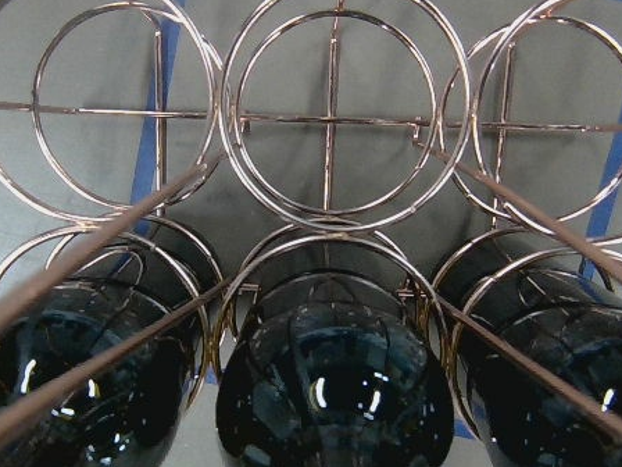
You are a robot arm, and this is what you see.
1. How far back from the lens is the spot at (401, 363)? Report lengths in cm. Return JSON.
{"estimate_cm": 17.3}
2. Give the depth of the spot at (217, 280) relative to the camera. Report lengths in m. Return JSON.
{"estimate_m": 0.334}
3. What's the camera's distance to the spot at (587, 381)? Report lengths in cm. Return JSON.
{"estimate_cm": 18.1}
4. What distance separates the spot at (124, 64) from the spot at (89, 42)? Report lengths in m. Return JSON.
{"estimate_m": 0.021}
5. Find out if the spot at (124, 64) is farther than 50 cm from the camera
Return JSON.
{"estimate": false}
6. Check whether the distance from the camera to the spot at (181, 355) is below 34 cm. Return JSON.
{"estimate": true}
